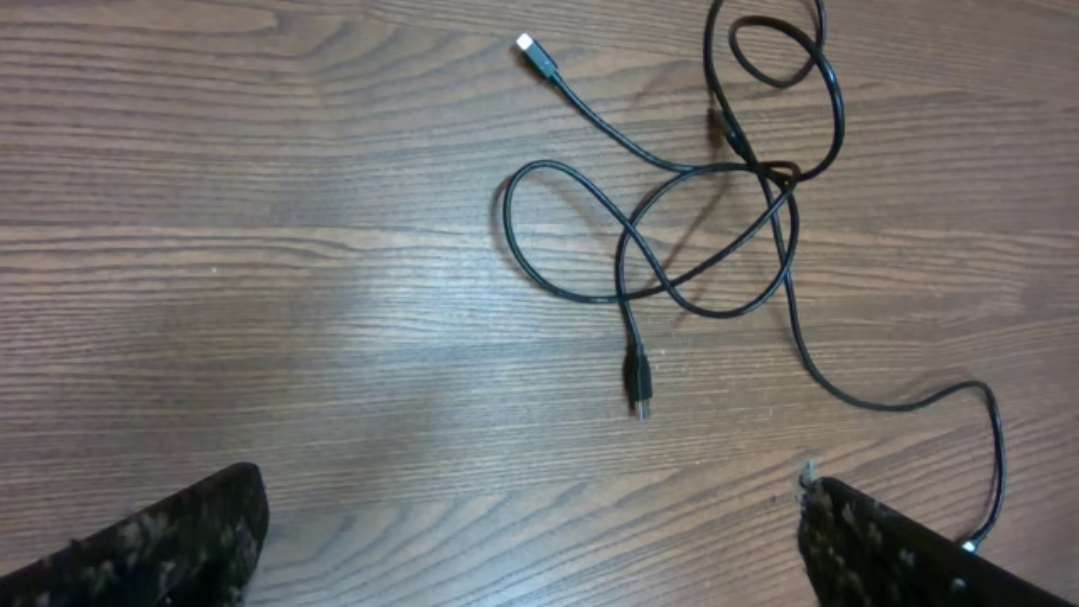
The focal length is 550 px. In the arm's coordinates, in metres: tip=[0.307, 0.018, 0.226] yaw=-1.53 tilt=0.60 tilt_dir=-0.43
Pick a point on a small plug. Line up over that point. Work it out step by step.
Small plug: pixel (542, 61)
Where the gripper would land: (419, 386)
Gap right in the image ≈ 0.069 m
Gap up in the image ≈ 0.201 m
Image right, in the arm's axes = (cos(yaw), sin(yaw)) = (cos(-1.53), sin(-1.53)) = (0.041, -0.999)
Image up, in the arm's axes = (-sin(yaw), cos(yaw)) = (0.999, 0.041)
Move = gap right × image right + gap up × image up = 0.069 × (0.041, -0.999) + 0.201 × (0.999, 0.041) = (0.204, -0.061) m
Target = tip + move = (0.307, 0.018) + (0.204, -0.061) = (0.511, -0.043) m
Length of the move = √(0.204² + (-0.061)²) = 0.213 m
Lined up before moving (within 0.02 m)? 0.213 ≥ 0.02, so no
